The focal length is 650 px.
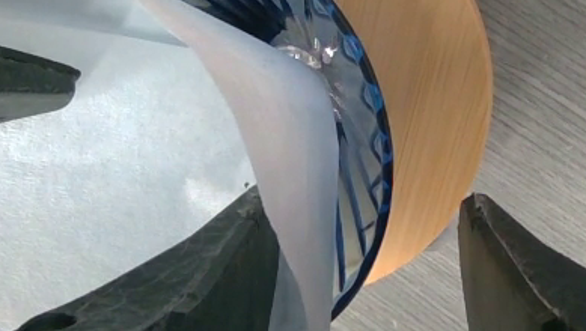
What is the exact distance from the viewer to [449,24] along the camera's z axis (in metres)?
0.15

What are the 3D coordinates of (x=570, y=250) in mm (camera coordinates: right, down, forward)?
(112, 35, 252)

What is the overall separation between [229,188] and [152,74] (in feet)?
0.10

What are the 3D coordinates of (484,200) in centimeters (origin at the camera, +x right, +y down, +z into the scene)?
(4.0, 0.8, 13.4)

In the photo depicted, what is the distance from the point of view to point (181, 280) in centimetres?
9.6

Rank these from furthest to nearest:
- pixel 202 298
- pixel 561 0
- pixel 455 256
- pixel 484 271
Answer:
pixel 455 256
pixel 561 0
pixel 484 271
pixel 202 298

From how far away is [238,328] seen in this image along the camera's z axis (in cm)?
11.1

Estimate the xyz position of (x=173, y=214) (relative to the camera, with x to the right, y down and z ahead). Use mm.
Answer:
(-26, 11, 152)

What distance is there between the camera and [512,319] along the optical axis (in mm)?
90

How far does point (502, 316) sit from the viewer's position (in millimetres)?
96

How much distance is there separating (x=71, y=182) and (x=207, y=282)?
0.06 metres

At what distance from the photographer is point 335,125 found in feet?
0.42

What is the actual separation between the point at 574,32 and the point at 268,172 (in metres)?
0.16

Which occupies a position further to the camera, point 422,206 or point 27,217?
point 422,206

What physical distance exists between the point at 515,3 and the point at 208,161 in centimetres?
14.7

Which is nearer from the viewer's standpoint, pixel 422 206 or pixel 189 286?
pixel 189 286

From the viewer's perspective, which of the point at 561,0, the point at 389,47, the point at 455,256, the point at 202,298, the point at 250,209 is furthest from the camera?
the point at 455,256

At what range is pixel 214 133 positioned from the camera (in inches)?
5.63

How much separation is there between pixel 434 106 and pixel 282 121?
5.5 centimetres

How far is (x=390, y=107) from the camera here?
0.17 metres

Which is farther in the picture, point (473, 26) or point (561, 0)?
point (561, 0)

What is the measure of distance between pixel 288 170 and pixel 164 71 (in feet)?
0.12

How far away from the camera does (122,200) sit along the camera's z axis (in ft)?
0.49
